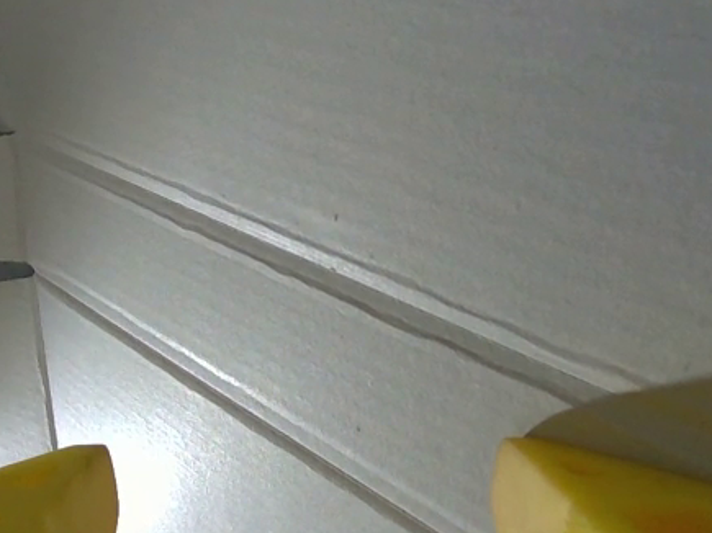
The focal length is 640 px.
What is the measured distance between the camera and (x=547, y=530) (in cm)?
8.2

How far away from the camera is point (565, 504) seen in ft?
0.250

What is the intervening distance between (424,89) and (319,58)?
19 millimetres

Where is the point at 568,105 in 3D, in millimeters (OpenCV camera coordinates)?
(25, -19, 78)

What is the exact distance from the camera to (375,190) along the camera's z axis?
0.322 feet

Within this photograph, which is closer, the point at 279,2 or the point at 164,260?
the point at 279,2

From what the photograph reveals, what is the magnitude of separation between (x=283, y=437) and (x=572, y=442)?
60 millimetres

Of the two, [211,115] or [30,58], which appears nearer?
[211,115]

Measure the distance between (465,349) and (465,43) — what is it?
0.145 feet

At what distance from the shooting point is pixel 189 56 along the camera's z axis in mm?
113

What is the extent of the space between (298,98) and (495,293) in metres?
0.043

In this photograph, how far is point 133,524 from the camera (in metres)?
0.189

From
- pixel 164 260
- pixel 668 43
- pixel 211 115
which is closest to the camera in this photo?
pixel 668 43

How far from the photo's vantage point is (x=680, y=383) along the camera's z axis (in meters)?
0.081

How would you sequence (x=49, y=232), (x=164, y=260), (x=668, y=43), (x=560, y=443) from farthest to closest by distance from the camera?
(x=49, y=232)
(x=164, y=260)
(x=560, y=443)
(x=668, y=43)

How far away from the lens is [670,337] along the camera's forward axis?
0.080 m

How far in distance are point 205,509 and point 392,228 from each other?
101 millimetres

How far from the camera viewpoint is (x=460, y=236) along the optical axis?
9.2 cm

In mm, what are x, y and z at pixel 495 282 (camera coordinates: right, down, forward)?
(19, 2, 91)

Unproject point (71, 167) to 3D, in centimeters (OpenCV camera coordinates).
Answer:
(-6.9, -2.4, 14.9)

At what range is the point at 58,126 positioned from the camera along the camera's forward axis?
14.6cm

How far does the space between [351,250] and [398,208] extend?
1.3 centimetres
